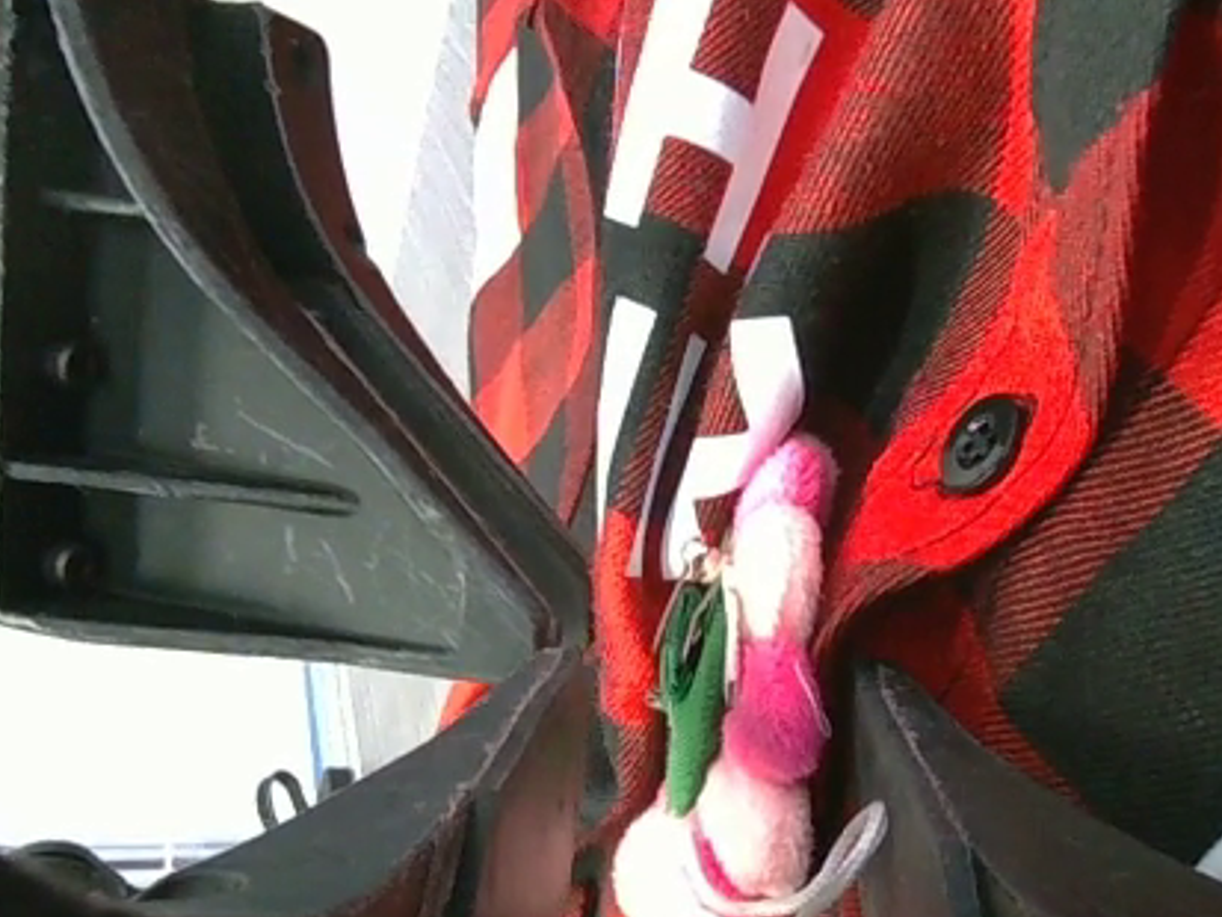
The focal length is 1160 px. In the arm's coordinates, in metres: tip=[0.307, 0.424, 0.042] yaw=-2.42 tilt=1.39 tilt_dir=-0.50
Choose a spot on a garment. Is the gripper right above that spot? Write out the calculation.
Garment: at (1202, 173)
Going straight down, the gripper lands at: (707, 679)
Offset right in the image ≈ 0.074 m
Offset up in the image ≈ 0.035 m
Image right, in the arm's axes = (cos(yaw), sin(yaw)) = (cos(-2.42), sin(-2.42)) = (-0.751, -0.661)
Image up, in the arm's axes = (-sin(yaw), cos(yaw)) = (0.661, -0.751)
Move = offset right * image right + offset up * image up = 0.074 * (-0.751, -0.661) + 0.035 * (0.661, -0.751) = (-0.032, -0.075) m
Target = tip + move = (0.307, 0.424) + (-0.032, -0.075) = (0.275, 0.349) m
Length of the move = sqrt((-0.032)^2 + (-0.075)^2) = 0.082 m
Lined up (within 0.02 m)? 0.082 >= 0.02, so no
